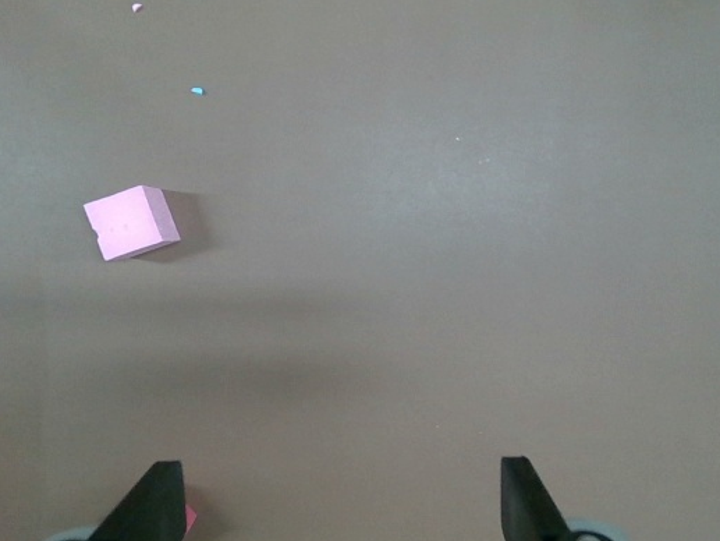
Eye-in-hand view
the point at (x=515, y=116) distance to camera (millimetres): 590
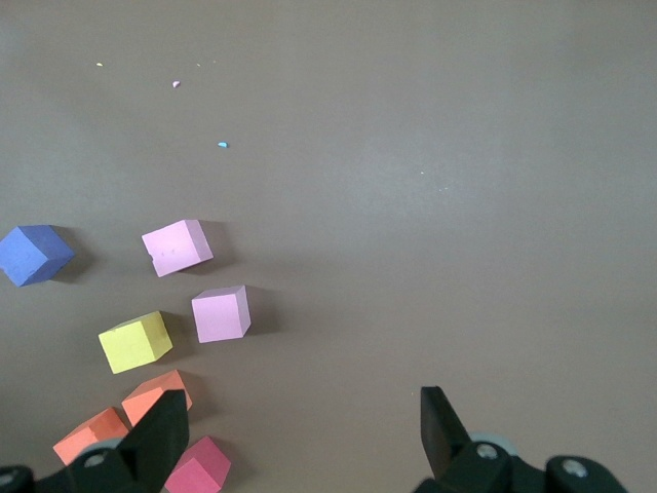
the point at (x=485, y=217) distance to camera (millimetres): 572
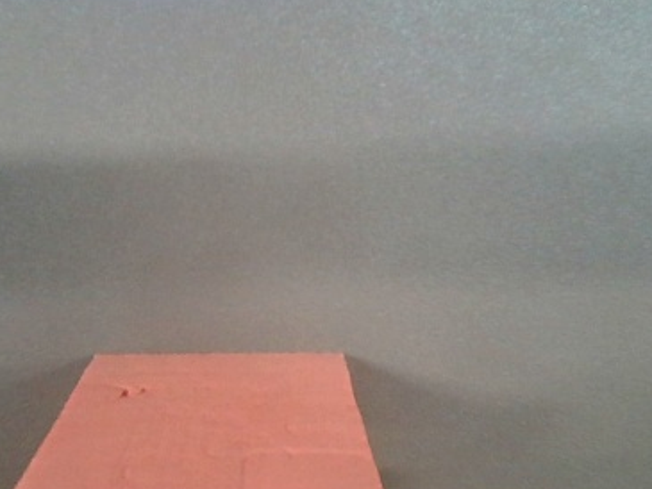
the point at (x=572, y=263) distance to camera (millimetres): 159
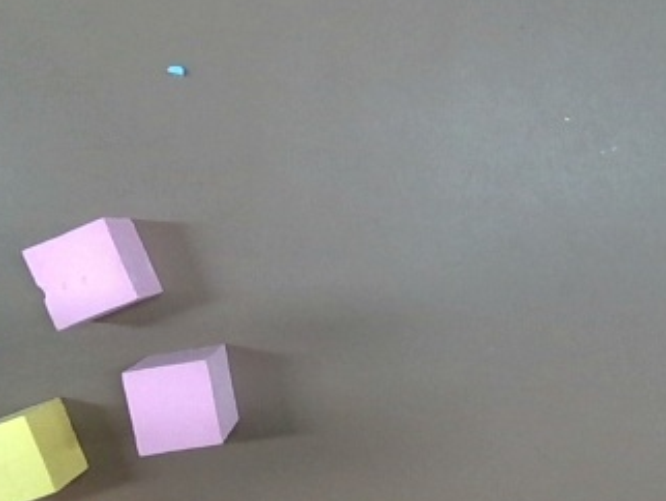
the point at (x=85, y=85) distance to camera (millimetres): 614
